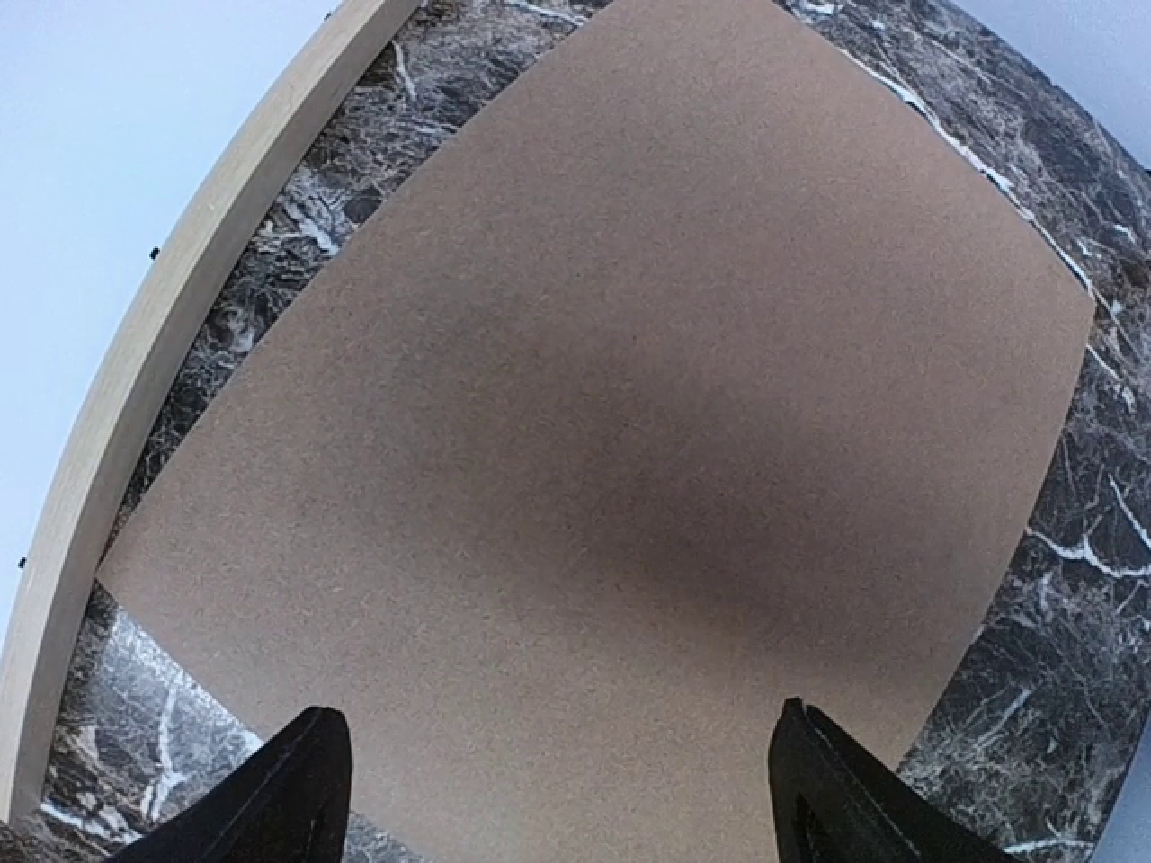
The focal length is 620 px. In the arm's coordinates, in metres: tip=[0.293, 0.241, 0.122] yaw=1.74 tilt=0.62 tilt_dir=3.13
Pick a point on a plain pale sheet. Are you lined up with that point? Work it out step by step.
Plain pale sheet: at (650, 435)
Spot straight below the gripper: (521, 639)
Gap right in the picture ≈ 0.045 m
Gap up in the picture ≈ 0.070 m
Picture right, in the arm's axes = (cos(yaw), sin(yaw)) = (cos(1.74), sin(1.74)) = (-0.168, 0.986)
Picture up, in the arm's axes = (-sin(yaw), cos(yaw)) = (-0.986, -0.168)
Move = gap right × picture right + gap up × picture up = 0.045 × (-0.168, 0.986) + 0.070 × (-0.986, -0.168) = (-0.077, 0.033) m
New position = tip + move = (0.293, 0.241) + (-0.077, 0.033) = (0.216, 0.274) m
Length of the move = √((-0.077)² + 0.033²) = 0.084 m
Lined up (within 0.02 m)? 0.084 ≥ 0.02, so no
